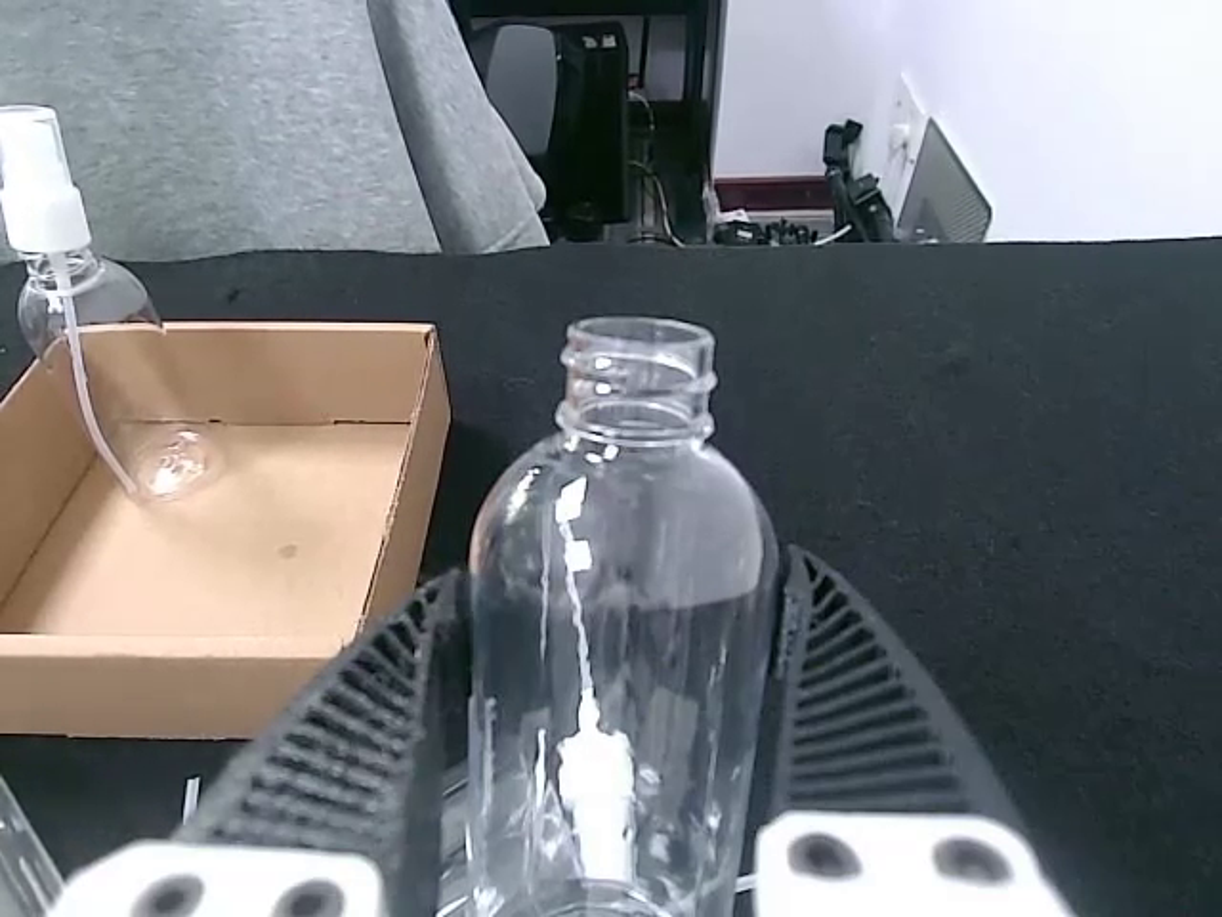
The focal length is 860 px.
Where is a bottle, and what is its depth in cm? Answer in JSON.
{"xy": [625, 545], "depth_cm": 11.6}
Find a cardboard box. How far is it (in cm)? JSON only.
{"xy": [180, 616], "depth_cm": 31.0}
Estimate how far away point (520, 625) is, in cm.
11.9
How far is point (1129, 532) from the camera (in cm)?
32.0
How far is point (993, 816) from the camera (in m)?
0.085
